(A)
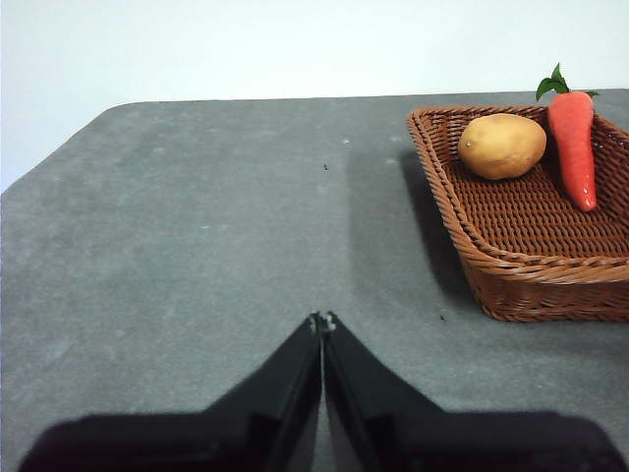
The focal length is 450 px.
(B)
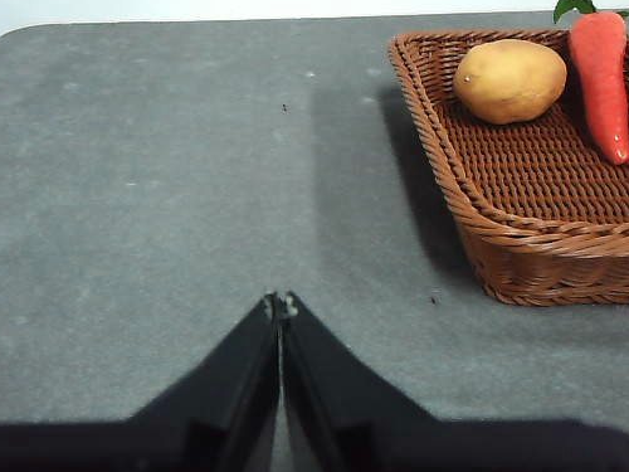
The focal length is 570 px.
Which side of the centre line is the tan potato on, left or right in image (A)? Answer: Right.
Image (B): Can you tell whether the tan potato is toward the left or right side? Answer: Right.
